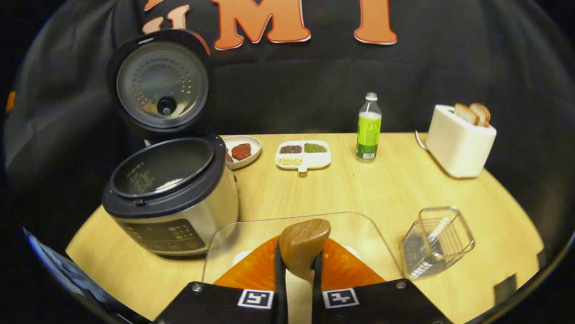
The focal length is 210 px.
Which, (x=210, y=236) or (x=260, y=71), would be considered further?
(x=260, y=71)

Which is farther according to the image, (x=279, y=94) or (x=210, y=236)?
(x=279, y=94)

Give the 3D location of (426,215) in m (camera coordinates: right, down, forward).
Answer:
(0.212, 0.098, 0.245)

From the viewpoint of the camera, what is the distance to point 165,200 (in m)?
0.22

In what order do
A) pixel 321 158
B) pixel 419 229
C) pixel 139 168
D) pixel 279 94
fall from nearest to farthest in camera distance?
1. pixel 419 229
2. pixel 139 168
3. pixel 321 158
4. pixel 279 94

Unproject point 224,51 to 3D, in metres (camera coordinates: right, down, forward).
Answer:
(-0.241, -0.458, 0.614)

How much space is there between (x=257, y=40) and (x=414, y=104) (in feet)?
2.12

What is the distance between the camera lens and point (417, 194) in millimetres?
389

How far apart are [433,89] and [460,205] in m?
0.53

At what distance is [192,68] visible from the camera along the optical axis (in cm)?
29.0

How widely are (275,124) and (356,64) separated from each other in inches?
15.91

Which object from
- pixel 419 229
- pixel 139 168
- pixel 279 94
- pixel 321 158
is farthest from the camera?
pixel 279 94

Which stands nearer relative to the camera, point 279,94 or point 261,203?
point 261,203

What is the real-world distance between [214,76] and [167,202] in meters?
0.25

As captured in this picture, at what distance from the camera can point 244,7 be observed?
49.6 centimetres

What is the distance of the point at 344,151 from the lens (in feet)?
2.01

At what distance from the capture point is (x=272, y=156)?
0.63 m

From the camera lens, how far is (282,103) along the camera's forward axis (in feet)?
2.36

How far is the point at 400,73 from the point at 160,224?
0.82 meters

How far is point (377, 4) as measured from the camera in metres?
0.42

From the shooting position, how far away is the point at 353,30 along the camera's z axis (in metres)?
0.51

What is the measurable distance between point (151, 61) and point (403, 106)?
2.611ft

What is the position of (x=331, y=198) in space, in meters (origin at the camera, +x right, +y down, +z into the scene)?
(0.096, 0.092, 0.428)
